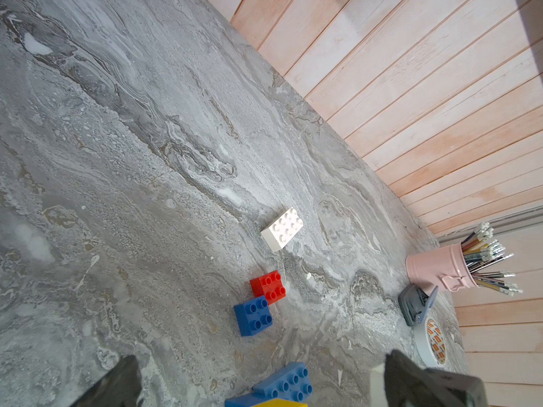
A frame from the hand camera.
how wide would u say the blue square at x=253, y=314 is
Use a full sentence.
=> The blue square at x=253, y=314 is roughly 1.4 inches across.
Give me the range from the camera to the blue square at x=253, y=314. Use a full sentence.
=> The image puts the blue square at x=253, y=314 at a depth of 10.2 inches.
